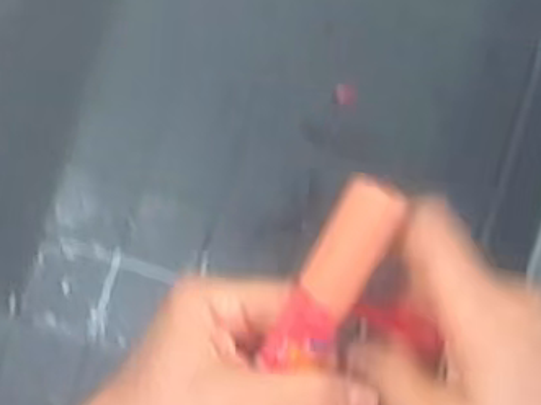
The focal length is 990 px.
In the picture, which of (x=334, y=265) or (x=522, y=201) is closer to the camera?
(x=334, y=265)

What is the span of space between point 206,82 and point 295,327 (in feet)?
3.544

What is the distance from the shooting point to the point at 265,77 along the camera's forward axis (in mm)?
1419

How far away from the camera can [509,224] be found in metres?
1.360

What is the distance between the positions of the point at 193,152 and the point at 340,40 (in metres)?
0.257

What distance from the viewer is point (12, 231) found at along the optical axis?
1.378 metres

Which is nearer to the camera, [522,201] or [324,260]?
[324,260]

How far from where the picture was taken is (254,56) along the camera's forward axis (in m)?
1.417

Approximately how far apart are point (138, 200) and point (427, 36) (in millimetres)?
457

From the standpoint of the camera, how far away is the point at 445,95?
140.5 centimetres

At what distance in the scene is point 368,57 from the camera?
1425mm

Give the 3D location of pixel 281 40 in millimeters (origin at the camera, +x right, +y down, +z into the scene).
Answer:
(14, -227, 1421)

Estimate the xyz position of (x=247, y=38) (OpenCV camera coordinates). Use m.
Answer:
(-0.034, -0.229, 1.414)

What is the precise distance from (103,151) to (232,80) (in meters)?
0.207

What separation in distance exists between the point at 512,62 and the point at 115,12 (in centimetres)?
54.1

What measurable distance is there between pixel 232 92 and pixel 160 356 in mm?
1076

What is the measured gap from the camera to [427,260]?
0.361 metres

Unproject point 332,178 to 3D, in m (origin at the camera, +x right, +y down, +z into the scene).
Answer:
(0.084, -0.032, 1.410)

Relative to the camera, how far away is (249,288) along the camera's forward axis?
375 mm

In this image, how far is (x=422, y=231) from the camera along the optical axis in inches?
14.38
